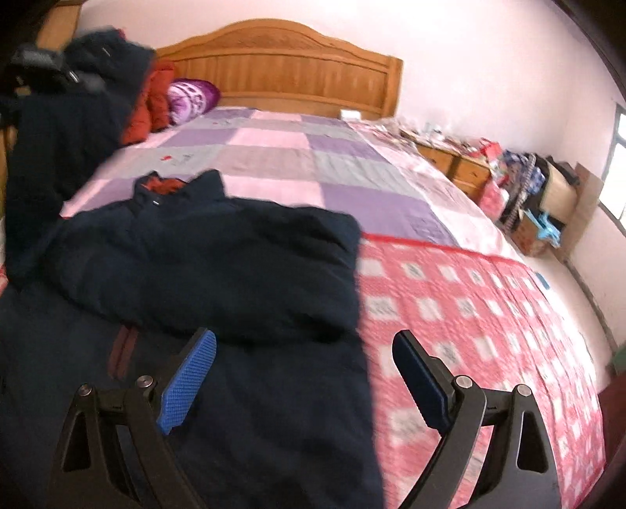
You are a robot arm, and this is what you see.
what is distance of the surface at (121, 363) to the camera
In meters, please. 0.171
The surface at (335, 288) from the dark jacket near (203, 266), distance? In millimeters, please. 147
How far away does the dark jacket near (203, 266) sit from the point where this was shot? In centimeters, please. 25.5
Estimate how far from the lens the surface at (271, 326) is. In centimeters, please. 20.5
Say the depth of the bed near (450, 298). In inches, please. 13.1
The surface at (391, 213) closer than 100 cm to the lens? Yes
